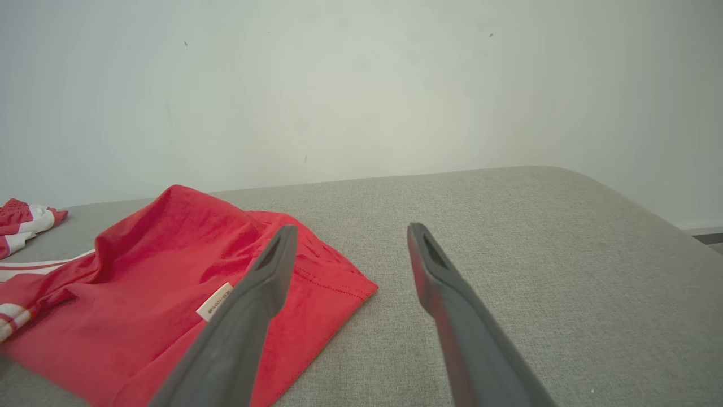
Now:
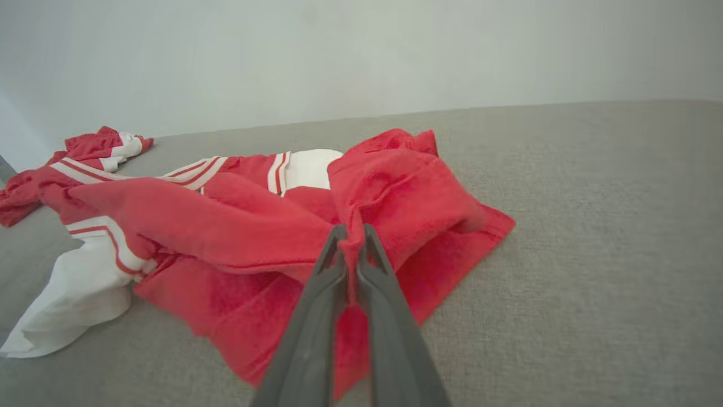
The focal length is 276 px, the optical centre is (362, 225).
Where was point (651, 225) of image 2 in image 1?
[478, 279]
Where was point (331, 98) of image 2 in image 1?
[256, 165]
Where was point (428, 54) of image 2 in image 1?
[340, 131]
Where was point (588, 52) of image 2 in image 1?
[464, 130]
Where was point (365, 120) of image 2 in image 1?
[281, 191]
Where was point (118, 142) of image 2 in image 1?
[28, 216]
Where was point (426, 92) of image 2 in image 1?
[341, 161]
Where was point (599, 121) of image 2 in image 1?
[461, 192]
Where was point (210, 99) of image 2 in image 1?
[134, 166]
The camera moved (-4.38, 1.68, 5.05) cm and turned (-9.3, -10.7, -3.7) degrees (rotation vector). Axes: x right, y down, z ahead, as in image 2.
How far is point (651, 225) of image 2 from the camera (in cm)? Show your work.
In image 1: (478, 279)
Lens distortion: too large to triangulate
Depth ≈ 16.7 cm
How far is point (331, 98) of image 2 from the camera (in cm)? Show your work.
In image 1: (256, 165)
Lens distortion: small
With the camera's turn undone = (256, 165) rotated by (9.3, 10.7, 3.7) degrees = (314, 115)
Shift in x = 314 - 331 = -17 px
Pixels from centre = 314 - 362 = -48 px
Depth = (focal length × move right - pixels from centre × move ahead) / shift = (276 × (-4.38) - (-48) × 5.05) / (-17) = (-1208.88 - (-242.4)) / (-17) = -966.48 / (-17) = 56.9 cm
